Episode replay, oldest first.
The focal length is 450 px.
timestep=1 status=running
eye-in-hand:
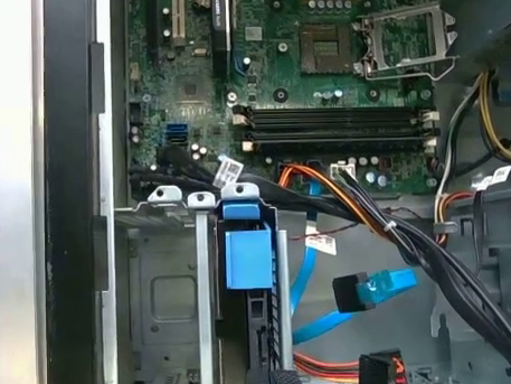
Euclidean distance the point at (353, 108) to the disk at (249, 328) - 21 centimetres
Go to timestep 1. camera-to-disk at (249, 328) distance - 20 centimetres
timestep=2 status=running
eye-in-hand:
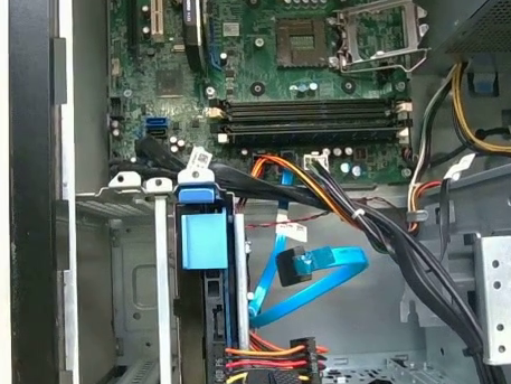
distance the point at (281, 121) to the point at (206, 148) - 6 centimetres
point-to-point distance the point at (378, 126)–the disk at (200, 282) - 22 centimetres
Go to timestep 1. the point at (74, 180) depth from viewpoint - 18 centimetres
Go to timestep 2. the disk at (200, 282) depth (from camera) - 21 centimetres
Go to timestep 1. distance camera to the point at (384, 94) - 37 centimetres
